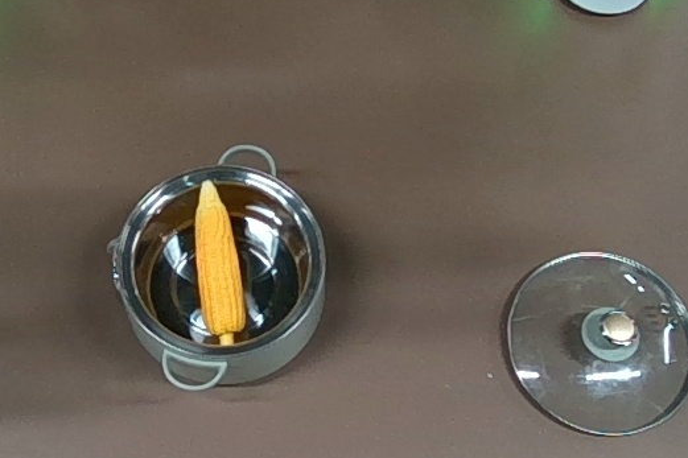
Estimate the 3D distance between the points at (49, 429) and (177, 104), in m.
0.483
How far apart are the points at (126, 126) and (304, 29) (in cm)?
29.0
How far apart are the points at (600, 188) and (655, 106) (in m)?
0.158
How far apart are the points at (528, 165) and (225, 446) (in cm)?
55.6
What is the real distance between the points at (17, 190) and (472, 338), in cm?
63.4
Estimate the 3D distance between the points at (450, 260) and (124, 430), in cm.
47.1
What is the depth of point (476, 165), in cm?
117.9
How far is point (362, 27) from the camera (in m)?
1.254
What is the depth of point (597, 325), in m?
1.046
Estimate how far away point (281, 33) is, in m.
1.244
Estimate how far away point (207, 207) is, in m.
1.024
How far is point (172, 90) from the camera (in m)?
1.232
